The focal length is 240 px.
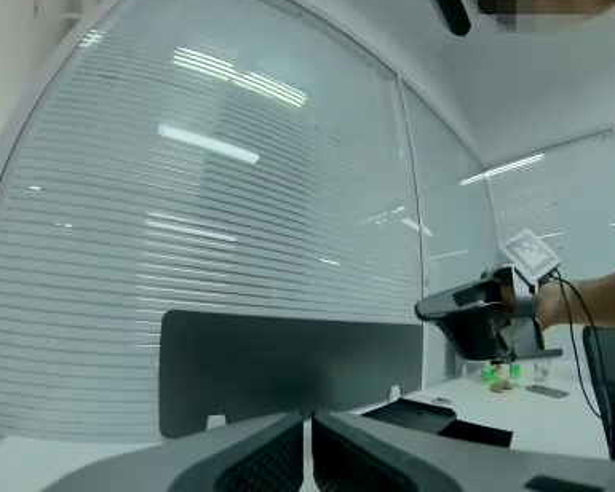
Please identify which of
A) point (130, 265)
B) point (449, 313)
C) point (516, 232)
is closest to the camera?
point (449, 313)

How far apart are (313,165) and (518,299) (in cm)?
60.6

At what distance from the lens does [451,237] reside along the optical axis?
1.121 metres

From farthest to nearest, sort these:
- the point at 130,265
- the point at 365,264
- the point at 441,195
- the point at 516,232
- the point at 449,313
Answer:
the point at 516,232 → the point at 441,195 → the point at 365,264 → the point at 130,265 → the point at 449,313

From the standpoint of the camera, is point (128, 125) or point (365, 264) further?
point (365, 264)

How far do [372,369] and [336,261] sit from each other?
325 millimetres

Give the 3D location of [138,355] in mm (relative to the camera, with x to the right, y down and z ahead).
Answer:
(-303, 182, 343)

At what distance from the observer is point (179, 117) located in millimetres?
512

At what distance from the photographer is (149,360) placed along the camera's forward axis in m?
0.351

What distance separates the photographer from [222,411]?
36.5cm

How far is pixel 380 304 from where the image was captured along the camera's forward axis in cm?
72.4

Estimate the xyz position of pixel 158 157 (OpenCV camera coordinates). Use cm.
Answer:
(-30.8, -19.7, 46.3)

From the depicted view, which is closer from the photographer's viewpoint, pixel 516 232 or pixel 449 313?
pixel 449 313

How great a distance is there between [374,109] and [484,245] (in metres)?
1.150

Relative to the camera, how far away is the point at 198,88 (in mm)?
559

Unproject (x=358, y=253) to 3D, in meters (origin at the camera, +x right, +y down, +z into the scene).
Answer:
(0.153, 0.019, 0.718)

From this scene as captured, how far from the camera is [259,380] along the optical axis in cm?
42.2

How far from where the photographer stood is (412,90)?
133.2cm

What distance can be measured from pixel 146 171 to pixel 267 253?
31.2 cm

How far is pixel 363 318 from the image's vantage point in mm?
668

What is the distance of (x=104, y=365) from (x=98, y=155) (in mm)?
400

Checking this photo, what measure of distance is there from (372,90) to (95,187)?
1.151 m

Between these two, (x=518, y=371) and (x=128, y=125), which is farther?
(x=518, y=371)
